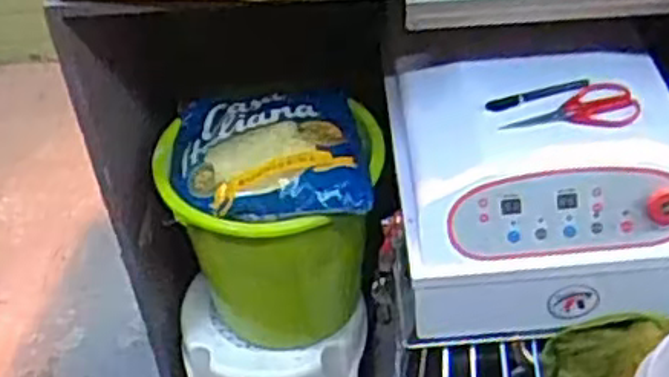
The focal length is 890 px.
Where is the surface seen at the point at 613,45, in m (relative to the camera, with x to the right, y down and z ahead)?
(0.339, -0.174, 1.095)

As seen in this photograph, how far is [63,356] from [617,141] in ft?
4.618

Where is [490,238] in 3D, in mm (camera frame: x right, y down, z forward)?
(180, 57, 1031)

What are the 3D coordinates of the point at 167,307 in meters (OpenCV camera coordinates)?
(-0.272, 0.194, 1.437)

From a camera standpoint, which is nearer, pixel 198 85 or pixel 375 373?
pixel 198 85

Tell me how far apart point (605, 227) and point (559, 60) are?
23.1 cm

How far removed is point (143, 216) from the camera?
4.545 feet

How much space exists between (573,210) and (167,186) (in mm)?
557

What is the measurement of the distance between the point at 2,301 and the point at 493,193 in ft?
5.120

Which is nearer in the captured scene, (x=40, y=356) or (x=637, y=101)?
(x=637, y=101)

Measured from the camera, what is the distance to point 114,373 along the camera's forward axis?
6.403ft

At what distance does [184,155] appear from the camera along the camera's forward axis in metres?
1.274

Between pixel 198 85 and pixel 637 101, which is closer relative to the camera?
pixel 637 101

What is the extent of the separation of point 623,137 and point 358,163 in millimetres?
346

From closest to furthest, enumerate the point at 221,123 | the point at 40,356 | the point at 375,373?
the point at 221,123 → the point at 375,373 → the point at 40,356

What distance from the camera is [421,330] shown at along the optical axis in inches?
42.57

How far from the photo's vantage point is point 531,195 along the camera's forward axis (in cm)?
102.3

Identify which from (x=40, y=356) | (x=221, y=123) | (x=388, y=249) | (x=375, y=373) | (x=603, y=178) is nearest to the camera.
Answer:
(x=603, y=178)

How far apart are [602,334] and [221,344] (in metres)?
0.675

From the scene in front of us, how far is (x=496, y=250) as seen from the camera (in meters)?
1.031

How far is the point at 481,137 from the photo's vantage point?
1.069m

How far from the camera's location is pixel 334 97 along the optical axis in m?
1.380

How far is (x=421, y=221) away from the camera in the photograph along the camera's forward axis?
3.427 feet
